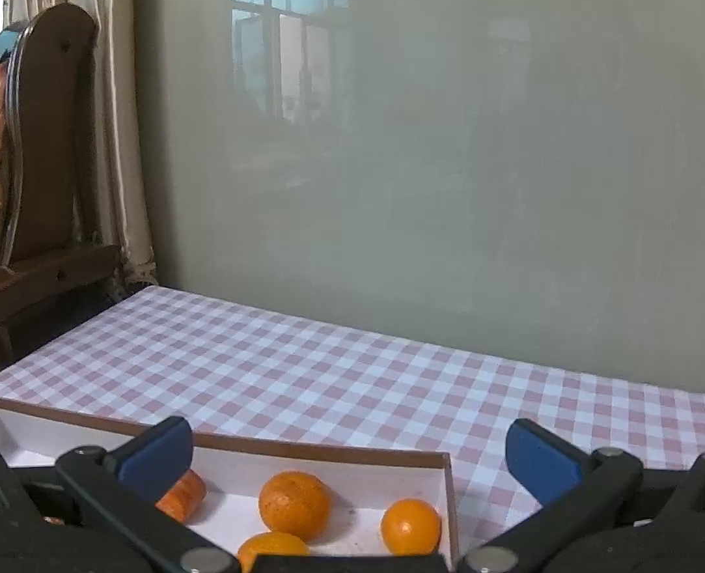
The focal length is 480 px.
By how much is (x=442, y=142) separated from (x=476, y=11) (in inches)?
5.08

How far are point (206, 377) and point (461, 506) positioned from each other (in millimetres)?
243

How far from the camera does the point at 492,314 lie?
45.8 cm

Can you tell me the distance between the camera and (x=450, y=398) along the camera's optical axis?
369mm

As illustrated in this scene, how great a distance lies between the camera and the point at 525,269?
0.430 metres

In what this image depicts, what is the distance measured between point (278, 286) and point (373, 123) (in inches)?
8.89

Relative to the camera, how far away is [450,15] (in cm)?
38.5

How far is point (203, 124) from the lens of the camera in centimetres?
55.4

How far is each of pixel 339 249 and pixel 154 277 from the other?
296mm

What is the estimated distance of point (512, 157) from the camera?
0.404 metres

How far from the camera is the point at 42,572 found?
4.5 centimetres

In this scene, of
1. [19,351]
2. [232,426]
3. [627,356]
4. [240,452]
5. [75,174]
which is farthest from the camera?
[75,174]

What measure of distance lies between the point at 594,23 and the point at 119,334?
550mm

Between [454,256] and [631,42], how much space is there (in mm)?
262

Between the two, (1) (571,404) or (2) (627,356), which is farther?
(2) (627,356)

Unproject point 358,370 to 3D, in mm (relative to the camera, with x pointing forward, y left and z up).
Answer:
(414, -5, -72)

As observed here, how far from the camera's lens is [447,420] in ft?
1.128

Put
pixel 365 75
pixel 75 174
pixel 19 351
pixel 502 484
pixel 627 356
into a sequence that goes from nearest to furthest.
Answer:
1. pixel 502 484
2. pixel 627 356
3. pixel 365 75
4. pixel 19 351
5. pixel 75 174

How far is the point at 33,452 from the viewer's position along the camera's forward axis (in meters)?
0.286

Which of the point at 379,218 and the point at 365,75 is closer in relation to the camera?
the point at 365,75

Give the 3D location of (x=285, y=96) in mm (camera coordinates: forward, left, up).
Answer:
(491, 71, 204)

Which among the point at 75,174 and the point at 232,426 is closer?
the point at 232,426

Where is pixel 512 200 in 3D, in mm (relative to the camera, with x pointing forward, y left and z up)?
(416, -143, 77)
